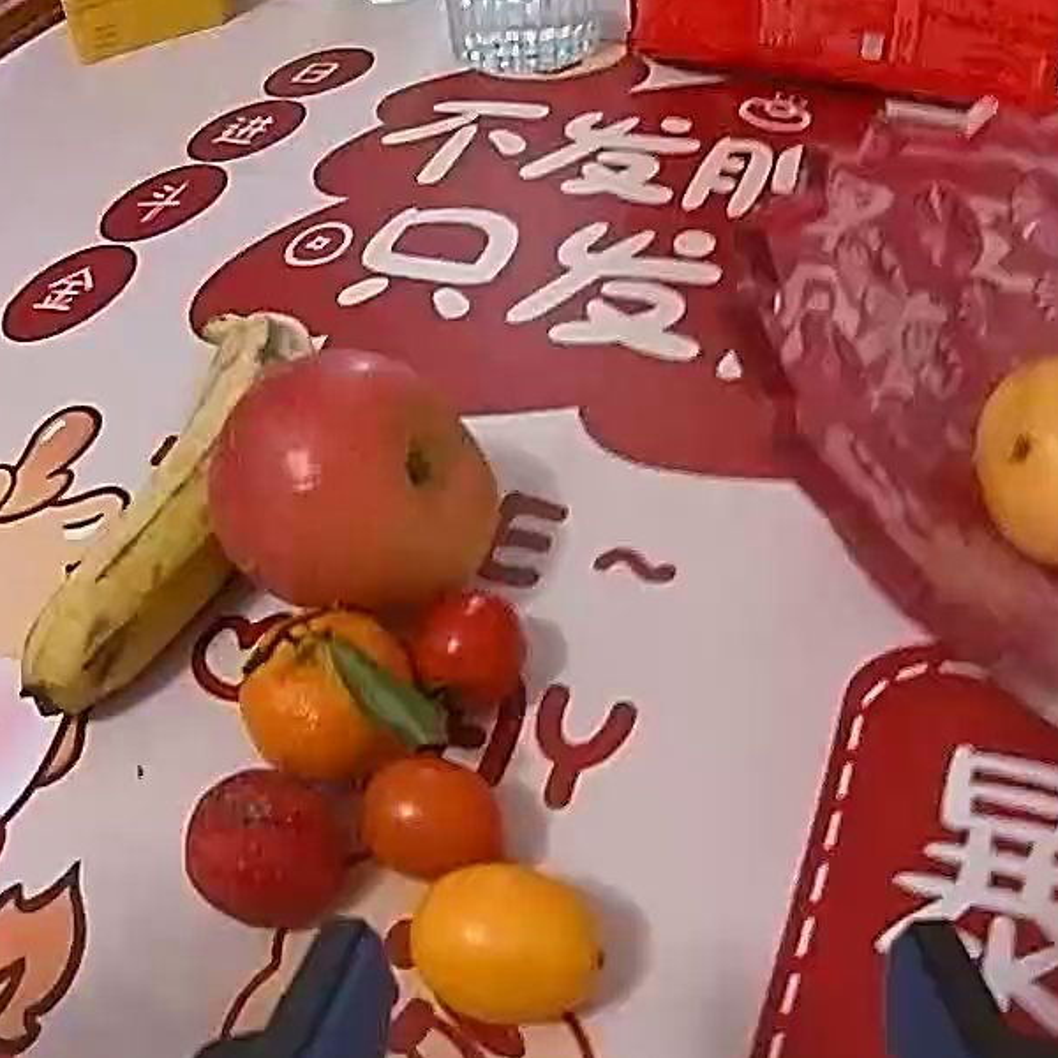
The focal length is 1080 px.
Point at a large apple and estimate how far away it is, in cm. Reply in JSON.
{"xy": [351, 492], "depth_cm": 23.0}
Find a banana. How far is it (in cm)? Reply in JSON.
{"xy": [156, 565], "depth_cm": 24.9}
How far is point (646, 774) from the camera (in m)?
0.249
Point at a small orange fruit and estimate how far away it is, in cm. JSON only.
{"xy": [312, 730], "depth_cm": 22.4}
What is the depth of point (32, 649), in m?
0.241
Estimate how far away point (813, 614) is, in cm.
27.6
